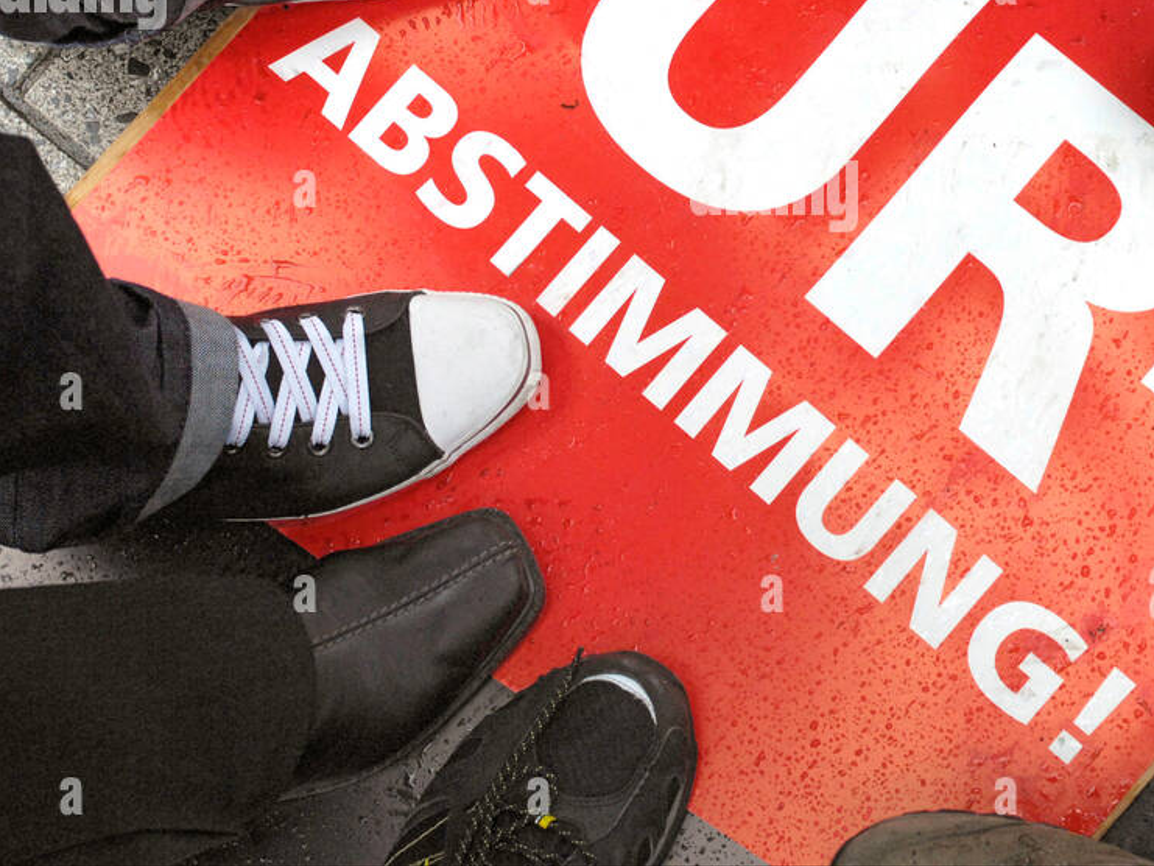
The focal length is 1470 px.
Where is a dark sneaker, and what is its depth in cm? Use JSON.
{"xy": [363, 402], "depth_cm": 82.6}
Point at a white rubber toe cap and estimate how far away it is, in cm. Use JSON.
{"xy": [471, 365], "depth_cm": 83.7}
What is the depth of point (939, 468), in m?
0.853
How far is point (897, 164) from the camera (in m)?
0.876
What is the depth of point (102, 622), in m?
0.639
